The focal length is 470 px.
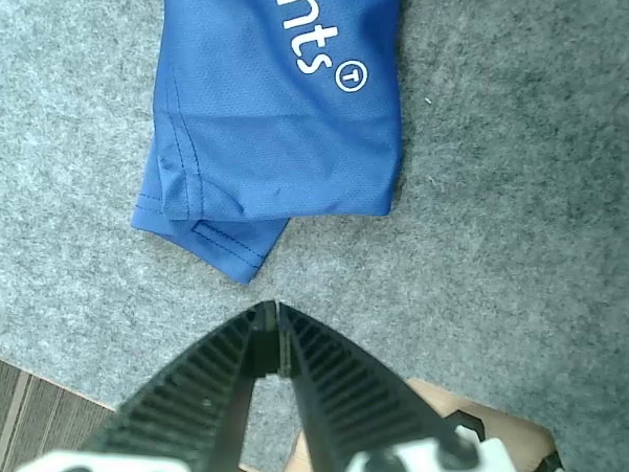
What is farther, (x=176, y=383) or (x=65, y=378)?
(x=65, y=378)

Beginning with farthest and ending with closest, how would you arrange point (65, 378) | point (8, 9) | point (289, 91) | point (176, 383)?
point (65, 378) > point (8, 9) > point (289, 91) > point (176, 383)

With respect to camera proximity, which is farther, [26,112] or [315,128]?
[26,112]

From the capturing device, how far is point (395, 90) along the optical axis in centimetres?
19.4

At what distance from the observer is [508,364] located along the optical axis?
0.772ft

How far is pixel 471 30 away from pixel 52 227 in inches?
8.88

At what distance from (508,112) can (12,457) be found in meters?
1.289

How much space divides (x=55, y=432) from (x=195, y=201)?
1.084m

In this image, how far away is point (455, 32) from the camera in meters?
0.208

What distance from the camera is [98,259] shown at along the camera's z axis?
0.812 ft

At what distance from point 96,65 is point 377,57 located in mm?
137

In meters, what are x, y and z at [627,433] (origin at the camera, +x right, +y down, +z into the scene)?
(0.155, 0.098, 0.236)

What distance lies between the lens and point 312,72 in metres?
0.185

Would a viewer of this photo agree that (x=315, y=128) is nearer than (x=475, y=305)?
Yes

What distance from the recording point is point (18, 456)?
3.499ft

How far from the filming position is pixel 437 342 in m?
0.236

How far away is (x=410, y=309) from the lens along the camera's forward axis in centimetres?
23.4

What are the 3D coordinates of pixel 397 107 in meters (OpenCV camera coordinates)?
(0.034, -0.053, 0.197)

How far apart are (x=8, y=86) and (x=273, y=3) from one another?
0.152 m

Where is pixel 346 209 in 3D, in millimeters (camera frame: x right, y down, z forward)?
(14, -12, 210)

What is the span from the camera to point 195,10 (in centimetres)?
18.8

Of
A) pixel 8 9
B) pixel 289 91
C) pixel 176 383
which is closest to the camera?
pixel 176 383

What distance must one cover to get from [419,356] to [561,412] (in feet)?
0.244
